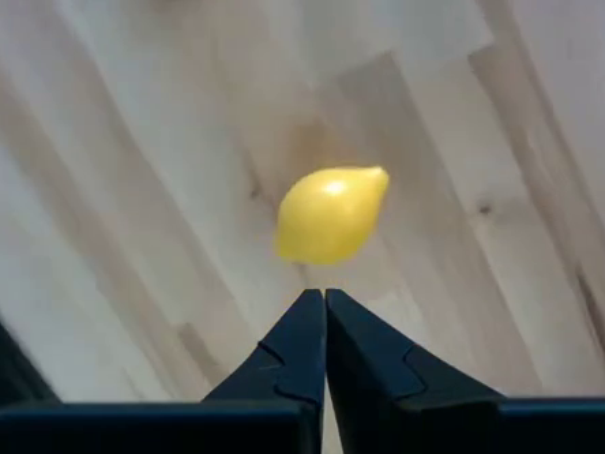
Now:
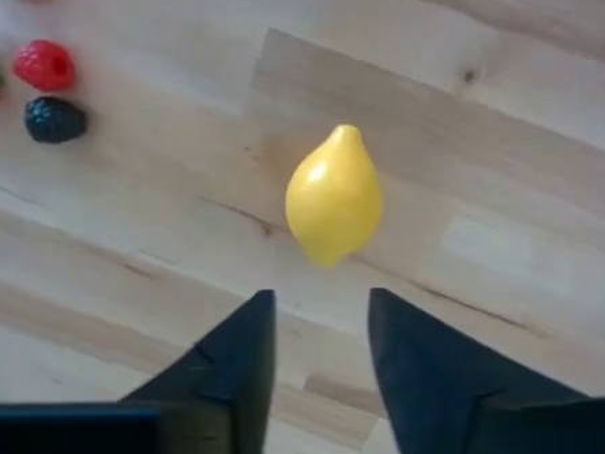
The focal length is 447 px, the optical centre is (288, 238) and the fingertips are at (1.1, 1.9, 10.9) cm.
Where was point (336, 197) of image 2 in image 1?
[335, 217]
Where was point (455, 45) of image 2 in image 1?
[489, 179]
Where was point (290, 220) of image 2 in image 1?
[284, 205]
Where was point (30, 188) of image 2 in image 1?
out of view
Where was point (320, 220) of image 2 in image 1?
[308, 225]
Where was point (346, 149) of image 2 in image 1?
[370, 188]
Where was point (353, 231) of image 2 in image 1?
[325, 251]
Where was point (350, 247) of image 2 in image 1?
[312, 261]
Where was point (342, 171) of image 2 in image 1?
[355, 201]
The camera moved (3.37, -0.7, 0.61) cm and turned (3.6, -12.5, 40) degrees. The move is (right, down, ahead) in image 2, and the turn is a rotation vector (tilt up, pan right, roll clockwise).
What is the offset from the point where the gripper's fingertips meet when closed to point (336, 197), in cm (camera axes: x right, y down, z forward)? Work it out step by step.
Match in image 1: (335, 217)
Lens distortion: small
Corrected for the turn = (335, 217) rotated by (-3.6, 12.5, -40) degrees = (413, 183)
Parallax in x = 413 - 336 = 77 px
Pixels from centre = 413 - 288 = 125 px
Depth = (focal length * move right - pixels from centre * move ahead) / parallax = (447 * 3.37 - 125 * 0.61) / 77 = (1506.39 - 76.25) / 77 = 1430.14 / 77 = 18.6 cm
Right of the camera = (x - centre x) * depth / focal length = (336 - 288) * 18.6 / 447 = 2.0 cm
Down from the camera = (y - centre y) * depth / focal length = (197 - 238) * 18.6 / 447 = -1.7 cm
Offset = (right, down, depth) - fingertips = (2.0, -1.7, 18.6) - (1.1, 1.9, 10.9) = (0.9, -3.6, 7.7) cm
Would closing now pinch that exact spot? no
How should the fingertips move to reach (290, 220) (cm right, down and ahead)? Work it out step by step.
Match in image 1: (284, 205)
Lens distortion: small
Corrected for the turn = (284, 205) rotated by (-3.6, 12.5, -40) degrees = (364, 208)
Parallax in x = 364 - 290 = 74 px
Pixels from centre = 364 - 288 = 76 px
Depth = (focal length * move right - pixels from centre * move ahead) / parallax = (447 * 3.37 - 76 * 0.61) / 74 = (1506.39 - 46.36) / 74 = 1460.03 / 74 = 19.7 cm
Right of the camera = (x - centre x) * depth / focal length = (290 - 288) * 19.7 / 447 = 0.1 cm
Down from the camera = (y - centre y) * depth / focal length = (220 - 238) * 19.7 / 447 = -0.8 cm
Offset = (right, down, depth) - fingertips = (0.1, -0.8, 19.7) - (1.1, 1.9, 10.9) = (-1.0, -2.7, 8.8) cm
Would closing now pinch that exact spot? no
